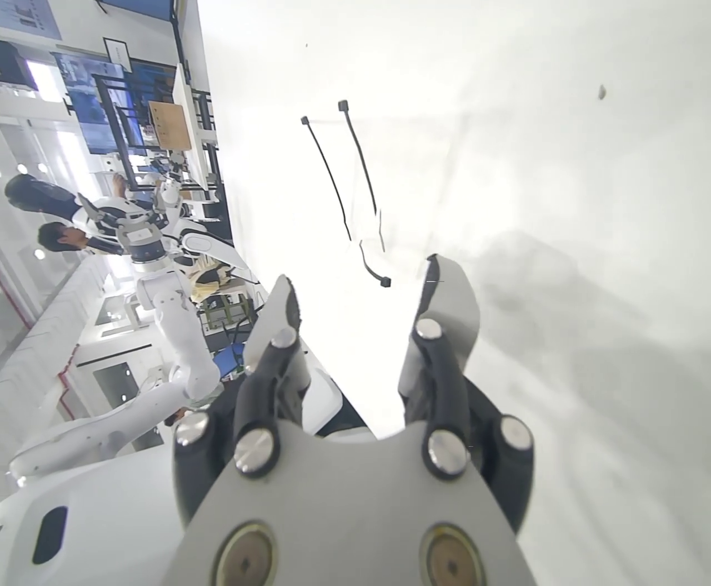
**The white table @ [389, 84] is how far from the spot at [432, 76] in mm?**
35 millimeters

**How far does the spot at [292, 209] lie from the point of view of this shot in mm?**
344 millimeters

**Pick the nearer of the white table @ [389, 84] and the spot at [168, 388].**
the white table @ [389, 84]

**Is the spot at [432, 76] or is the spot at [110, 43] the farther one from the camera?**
the spot at [110, 43]

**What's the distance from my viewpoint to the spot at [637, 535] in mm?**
95 millimeters

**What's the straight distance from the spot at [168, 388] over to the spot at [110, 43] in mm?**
4819 millimeters

